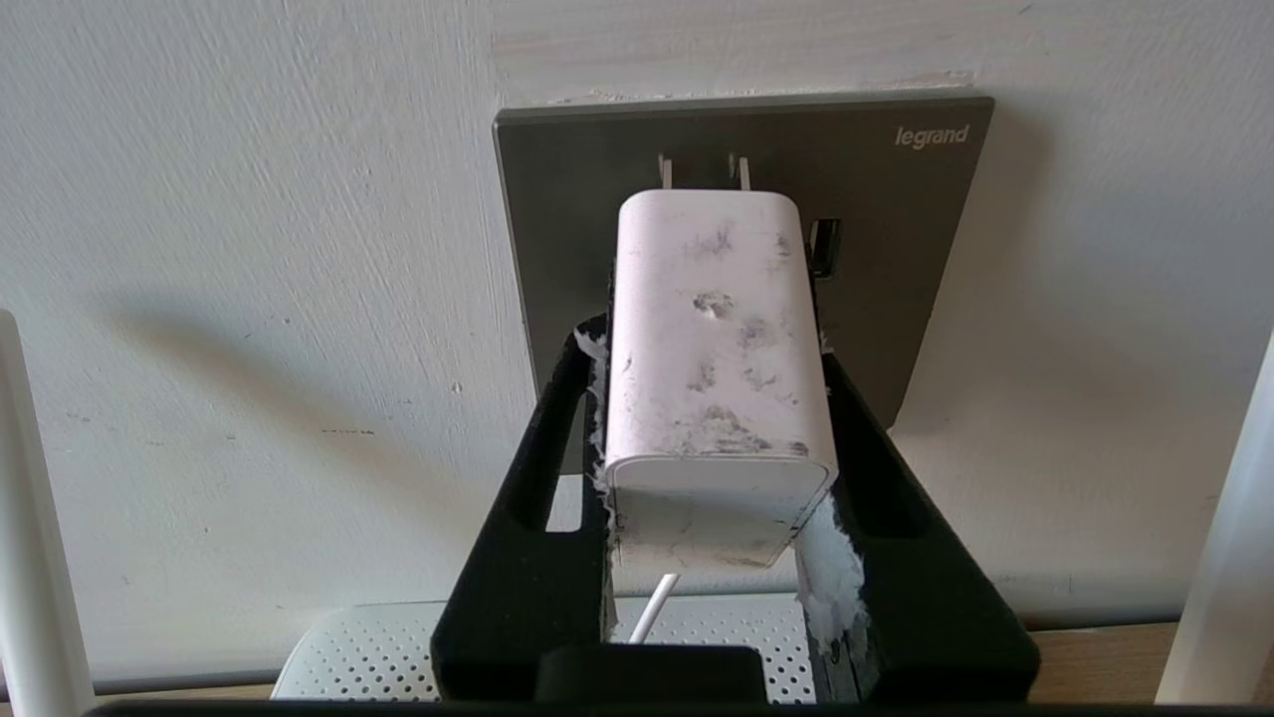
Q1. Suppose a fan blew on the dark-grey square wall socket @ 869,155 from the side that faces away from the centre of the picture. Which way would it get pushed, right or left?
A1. left

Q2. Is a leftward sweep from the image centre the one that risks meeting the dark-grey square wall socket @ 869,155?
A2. no

